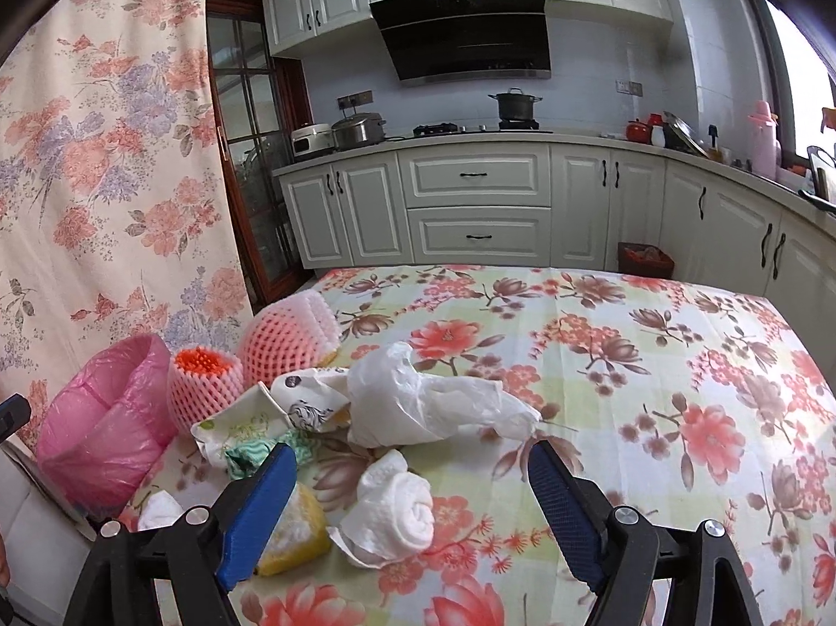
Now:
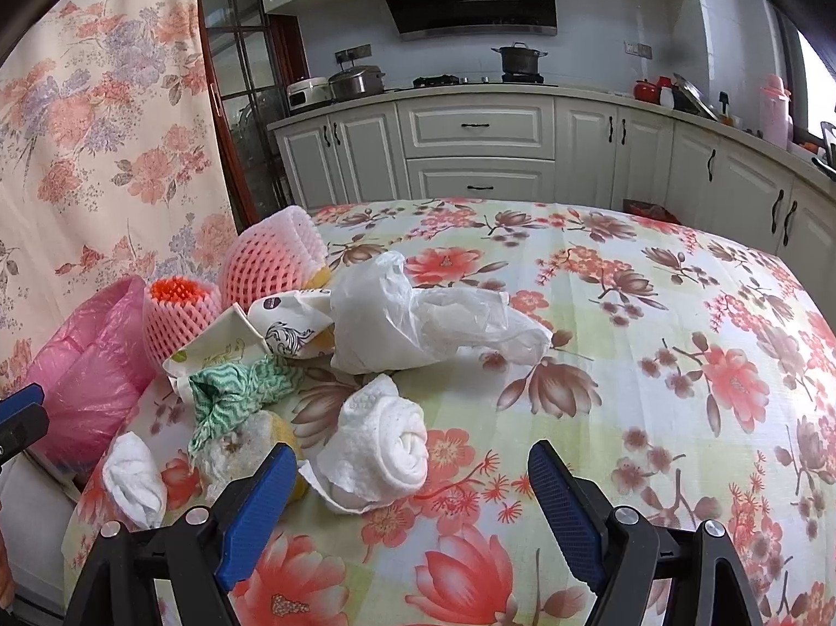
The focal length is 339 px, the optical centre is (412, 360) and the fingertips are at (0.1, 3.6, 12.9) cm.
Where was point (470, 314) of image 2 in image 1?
[469, 401]
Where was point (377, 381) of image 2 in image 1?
[389, 456]
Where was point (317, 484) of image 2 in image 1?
[342, 544]
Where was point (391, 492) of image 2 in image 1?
[404, 551]
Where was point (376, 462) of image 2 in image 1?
[392, 529]
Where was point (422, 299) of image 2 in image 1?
[427, 386]
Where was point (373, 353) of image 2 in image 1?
[386, 432]
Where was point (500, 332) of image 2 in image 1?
[495, 415]
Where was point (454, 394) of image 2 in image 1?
[455, 465]
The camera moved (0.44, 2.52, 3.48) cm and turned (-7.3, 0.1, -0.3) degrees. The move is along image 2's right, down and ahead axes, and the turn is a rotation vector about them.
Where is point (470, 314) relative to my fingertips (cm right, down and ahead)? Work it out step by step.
In image 1: (469, 401)
Lens distortion: small
Without the rotation = (469, 401) rotated by (7.3, -0.1, 0.3) degrees = (468, 358)
Parallax in y = 358 − 314 = 44 px
Pixels from centre = 358 − 360 = -2 px
Depth = (focal length × move down − pixels from centre × move ahead) ÷ parallax = (339 × 2.52 − (-2) × 3.48) ÷ 44 = (854.28 − (-6.96)) ÷ 44 = 861.24 ÷ 44 = 19.6 cm
Right of the camera = (x − centre x) × depth ÷ focal length = (470 − 412) × 19.6 ÷ 339 = 3.4 cm
Down from the camera = (y − centre y) × depth ÷ focal length = (314 − 360) × 19.6 ÷ 339 = -2.7 cm
Offset = (right, down, depth) − fingertips = (3.4, -2.7, 19.6) − (0.1, 3.6, 12.9) = (3.3, -6.3, 6.7) cm
Between the fingers? no
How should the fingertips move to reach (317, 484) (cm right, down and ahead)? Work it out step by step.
In image 1: (342, 544)
Lens distortion: too large to triangulate
Depth by eye ≈ 13.9 cm
Right of the camera ≈ -4.2 cm
Down from the camera ≈ 5.5 cm
Offset = (right, down, depth) − fingertips = (-4.2, 5.5, 13.9) − (0.1, 3.6, 12.9) = (-4.3, 1.9, 1.0) cm
Between the fingers? no
